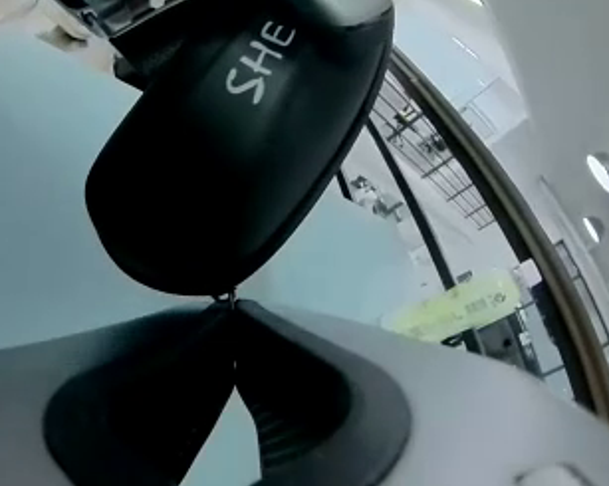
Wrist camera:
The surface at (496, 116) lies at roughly 483.0 centimetres from the camera.
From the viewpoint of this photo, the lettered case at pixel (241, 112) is 8.7 centimetres away.
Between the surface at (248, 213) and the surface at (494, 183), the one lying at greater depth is the surface at (494, 183).
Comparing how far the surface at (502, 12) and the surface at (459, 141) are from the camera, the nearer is the surface at (459, 141).
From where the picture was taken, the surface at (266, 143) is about 9.0 centimetres away.
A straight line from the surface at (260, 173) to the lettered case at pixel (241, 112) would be 2.1 centimetres long.
